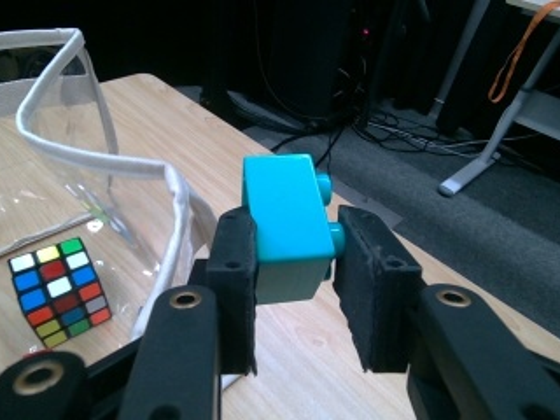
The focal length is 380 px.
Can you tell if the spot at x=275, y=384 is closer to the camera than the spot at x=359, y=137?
Yes.
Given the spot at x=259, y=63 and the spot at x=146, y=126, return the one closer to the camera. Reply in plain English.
The spot at x=146, y=126 is closest.
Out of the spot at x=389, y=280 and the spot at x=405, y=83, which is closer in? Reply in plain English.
The spot at x=389, y=280, by the look of it.
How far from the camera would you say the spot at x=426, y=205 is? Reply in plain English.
Its depth is about 154 centimetres.
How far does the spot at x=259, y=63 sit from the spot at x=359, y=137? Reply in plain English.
Estimated: 59 centimetres.
